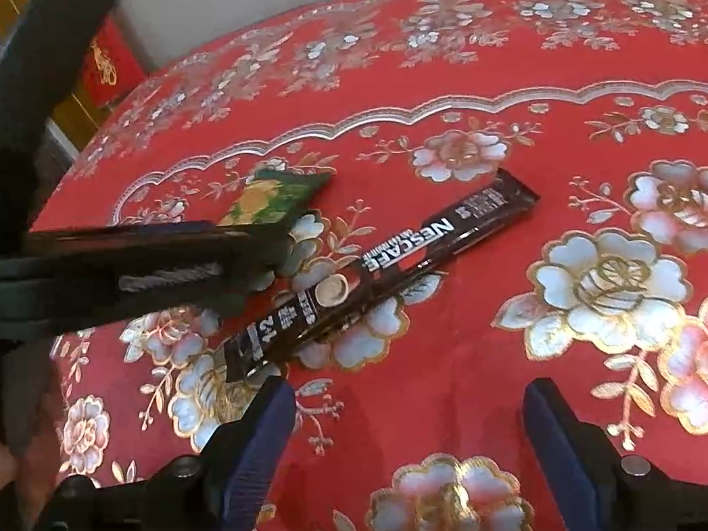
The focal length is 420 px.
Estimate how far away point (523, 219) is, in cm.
17.2
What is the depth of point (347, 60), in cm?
30.6
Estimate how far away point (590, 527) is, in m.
0.07
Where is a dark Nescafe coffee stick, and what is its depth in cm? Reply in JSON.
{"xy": [322, 310], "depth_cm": 16.0}
